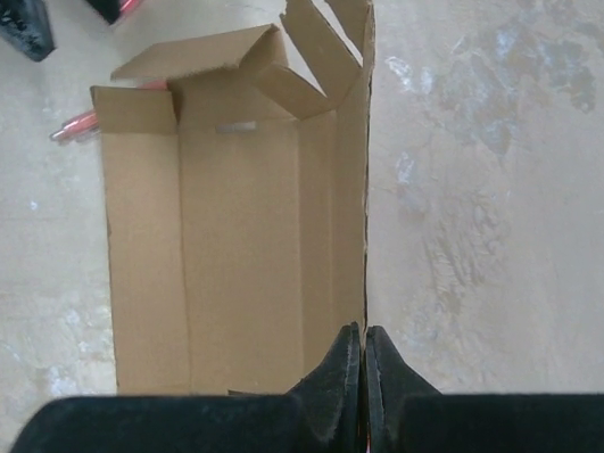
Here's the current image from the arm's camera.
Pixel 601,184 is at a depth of 14.5 in.
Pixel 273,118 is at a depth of 12.4 in.
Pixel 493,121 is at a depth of 14.6 in.
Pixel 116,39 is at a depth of 14.8 in.
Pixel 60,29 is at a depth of 14.8 in.
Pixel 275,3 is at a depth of 14.8 in.
